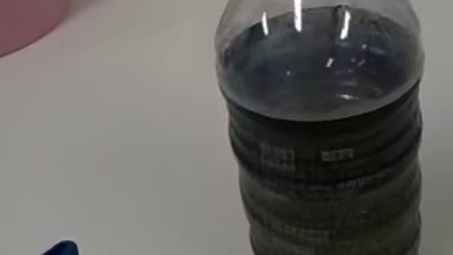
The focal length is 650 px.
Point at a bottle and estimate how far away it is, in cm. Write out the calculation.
Pixel: (321, 72)
Endpoints: (226, 101), (417, 101)
Apparent size = 417 - 226 = 191 px
Actual size ≈ 6.2 cm
Depth = focal length × actual size / apparent size = 650 × 6.2 / 191 = 21.1 cm
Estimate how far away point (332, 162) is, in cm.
20.3
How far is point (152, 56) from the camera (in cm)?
45.3
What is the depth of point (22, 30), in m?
0.472
